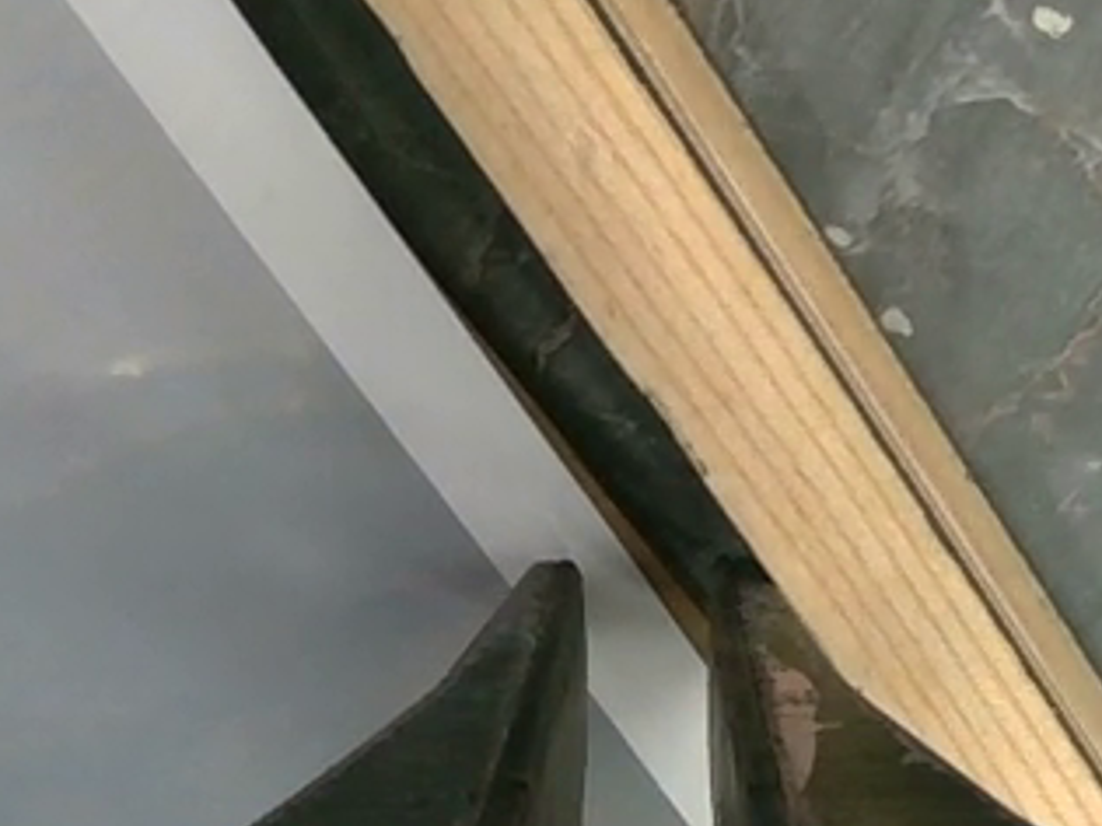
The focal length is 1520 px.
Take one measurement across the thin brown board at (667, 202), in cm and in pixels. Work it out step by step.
Actual size ≈ 2.2 cm
Endpoints: (559, 277), (756, 142)
Apparent size = √((756 - 559)² + (277 - 142)²) = 239 px
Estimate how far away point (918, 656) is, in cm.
15.8
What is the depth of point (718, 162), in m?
0.140
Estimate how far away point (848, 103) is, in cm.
14.0
